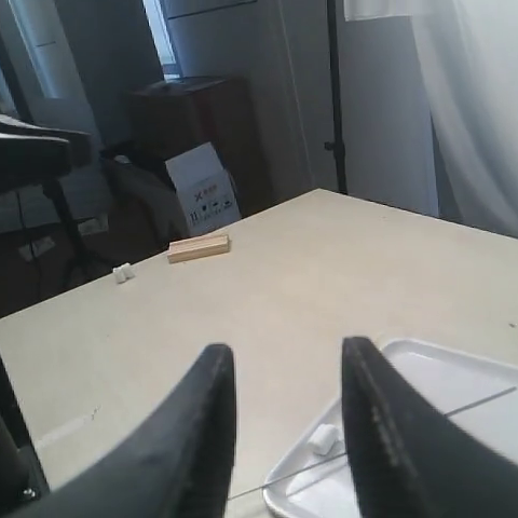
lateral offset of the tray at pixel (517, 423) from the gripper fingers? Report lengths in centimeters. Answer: 21.3cm right
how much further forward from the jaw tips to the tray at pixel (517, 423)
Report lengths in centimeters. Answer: approximately 29.0cm
